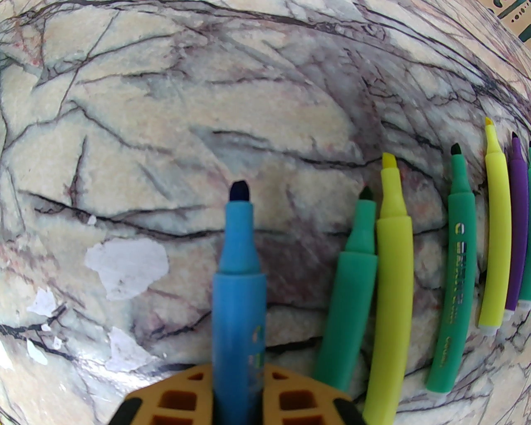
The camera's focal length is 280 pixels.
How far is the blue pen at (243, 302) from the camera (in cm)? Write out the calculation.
Physical size ≈ 1.4 cm
Opposite edges: (212, 302), (266, 303)
Size in the image = sqrt((266 - 212)^2 + (303 - 302)^2) = 54 px
Distance = focal length * physical size / size in the image = 280 * 1.4 / 54 = 7.3 cm
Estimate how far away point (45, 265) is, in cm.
10.1
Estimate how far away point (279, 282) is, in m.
0.099
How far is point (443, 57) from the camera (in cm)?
11.7
